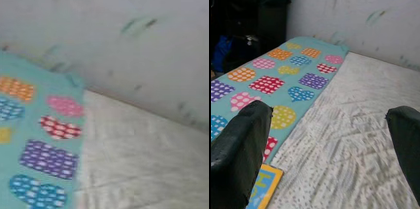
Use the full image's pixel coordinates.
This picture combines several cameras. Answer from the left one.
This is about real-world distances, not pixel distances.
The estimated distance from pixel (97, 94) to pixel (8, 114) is 48.2 cm.
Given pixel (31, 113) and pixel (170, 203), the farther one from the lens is pixel (31, 113).
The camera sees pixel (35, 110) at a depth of 111.7 cm.
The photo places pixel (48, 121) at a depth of 108.8 cm.
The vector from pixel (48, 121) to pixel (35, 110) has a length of 5.9 cm.
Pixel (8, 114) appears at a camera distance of 103.4 cm.
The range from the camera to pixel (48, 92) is 126.5 cm.
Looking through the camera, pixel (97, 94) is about 145.4 cm away.
